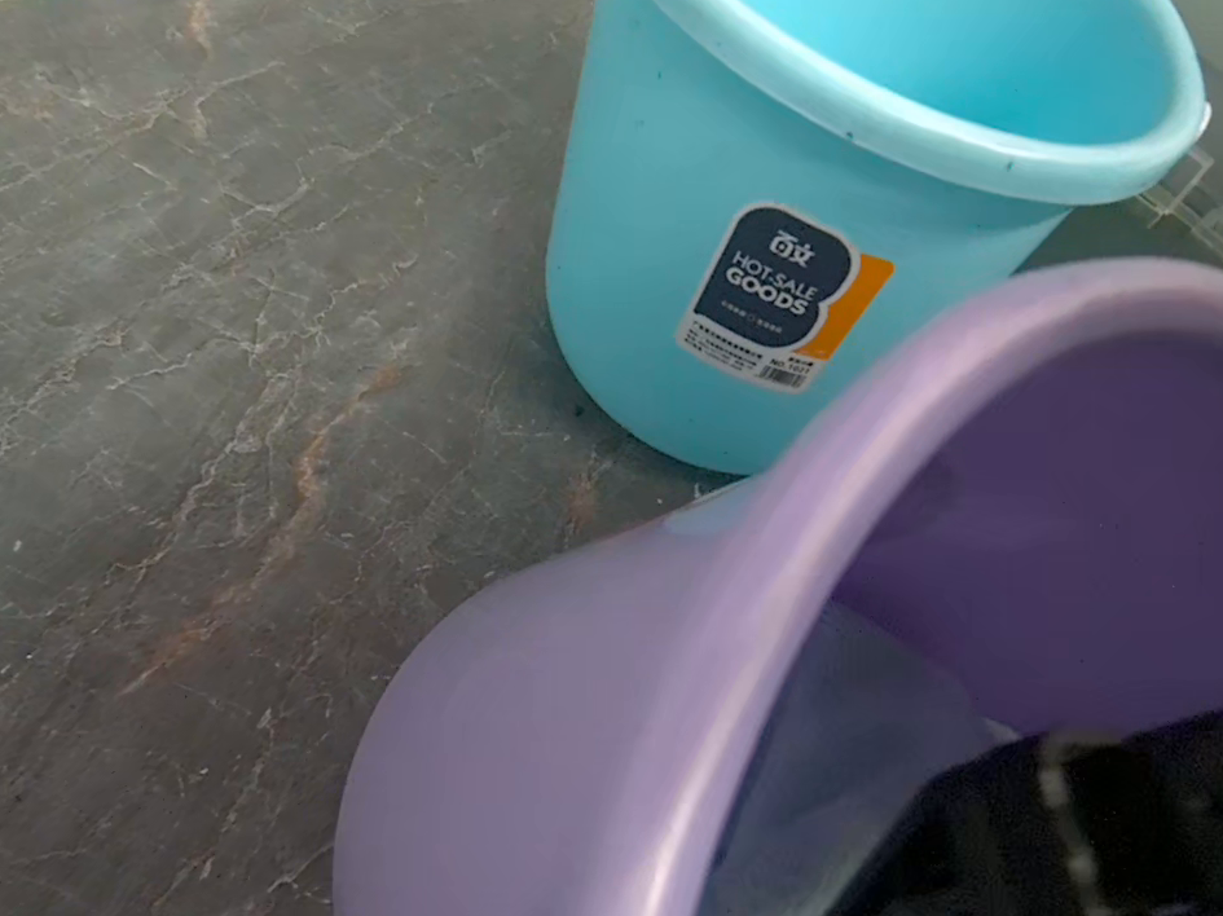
true width of the dark blue sticker seen at [779, 276]:
3.8 cm.
the blue bucket seen at [814, 92] z distance from camera:
22.3 cm.
camera range to the dark blue sticker seen at [779, 276]:
28.5 cm.
